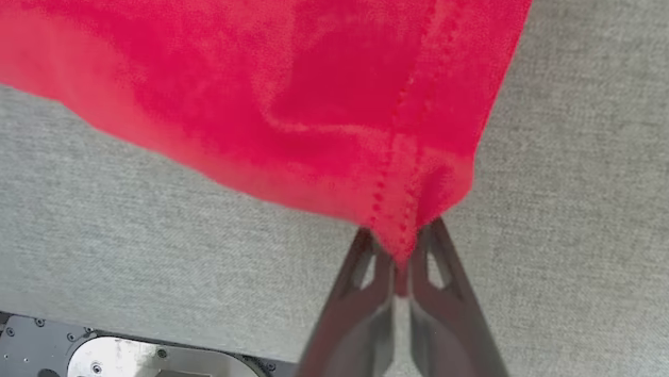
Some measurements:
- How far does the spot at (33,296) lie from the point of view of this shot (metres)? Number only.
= 0.180
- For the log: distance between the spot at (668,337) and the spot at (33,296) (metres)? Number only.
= 0.186
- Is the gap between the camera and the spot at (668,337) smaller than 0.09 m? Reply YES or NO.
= NO.
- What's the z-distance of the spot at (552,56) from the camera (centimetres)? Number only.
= 10.2
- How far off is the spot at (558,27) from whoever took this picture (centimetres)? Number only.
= 10.0
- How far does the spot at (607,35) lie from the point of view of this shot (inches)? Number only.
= 3.9
